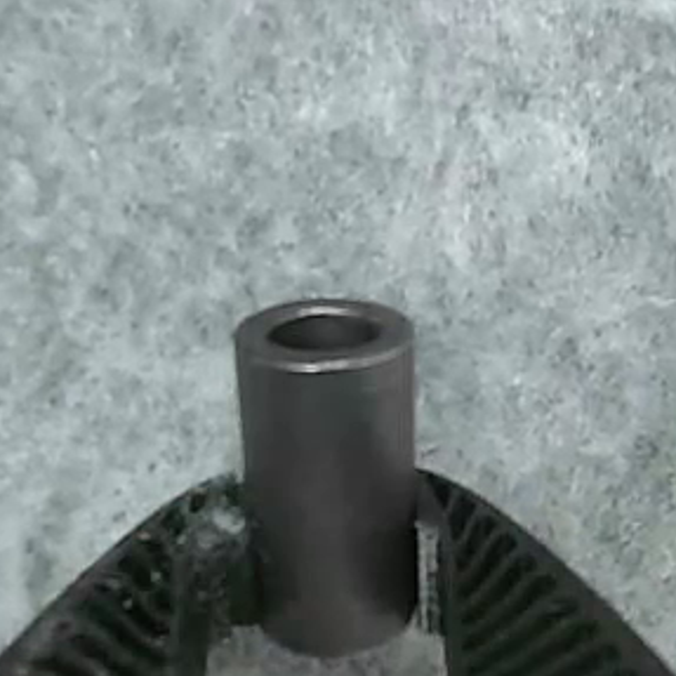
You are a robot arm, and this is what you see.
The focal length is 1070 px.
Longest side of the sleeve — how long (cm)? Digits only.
4.0
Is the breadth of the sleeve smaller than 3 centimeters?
Yes.
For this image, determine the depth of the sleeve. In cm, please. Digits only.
11.0
